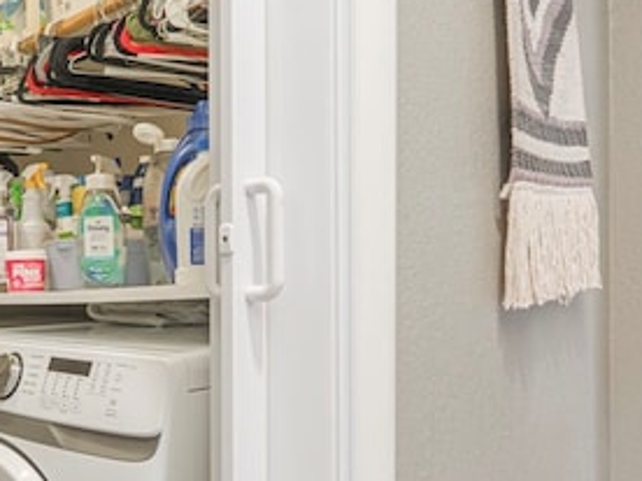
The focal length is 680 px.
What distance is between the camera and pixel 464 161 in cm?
90

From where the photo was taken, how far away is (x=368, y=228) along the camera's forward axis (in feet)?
2.34

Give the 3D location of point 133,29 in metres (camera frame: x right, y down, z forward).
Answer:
(-0.33, -0.37, 1.19)

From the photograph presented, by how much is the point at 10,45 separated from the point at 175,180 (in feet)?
3.08

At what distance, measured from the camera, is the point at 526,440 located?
1.04 m

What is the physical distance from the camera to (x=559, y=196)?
1.03 m

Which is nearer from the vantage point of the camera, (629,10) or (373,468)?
(373,468)

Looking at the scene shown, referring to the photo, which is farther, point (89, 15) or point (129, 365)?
point (89, 15)

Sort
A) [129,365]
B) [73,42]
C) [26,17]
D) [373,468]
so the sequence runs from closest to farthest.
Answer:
[373,468]
[129,365]
[73,42]
[26,17]

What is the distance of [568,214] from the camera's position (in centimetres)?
105

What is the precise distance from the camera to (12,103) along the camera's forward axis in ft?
4.69

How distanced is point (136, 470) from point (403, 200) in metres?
0.44

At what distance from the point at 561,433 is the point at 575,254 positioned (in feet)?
0.99

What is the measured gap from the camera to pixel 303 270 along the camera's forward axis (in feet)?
2.34

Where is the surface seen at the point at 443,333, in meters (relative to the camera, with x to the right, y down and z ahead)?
(0.14, 0.11, 0.84)

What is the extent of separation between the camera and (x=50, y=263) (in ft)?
4.27

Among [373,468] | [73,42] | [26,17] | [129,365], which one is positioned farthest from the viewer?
[26,17]

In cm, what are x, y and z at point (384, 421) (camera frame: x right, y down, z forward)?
(6, 19, 72)

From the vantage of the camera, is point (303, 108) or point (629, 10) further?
point (629, 10)

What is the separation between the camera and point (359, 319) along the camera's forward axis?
699 mm

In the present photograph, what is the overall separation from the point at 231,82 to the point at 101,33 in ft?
2.08

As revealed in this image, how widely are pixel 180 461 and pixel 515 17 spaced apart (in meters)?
0.70

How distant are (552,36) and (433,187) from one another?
1.18 feet
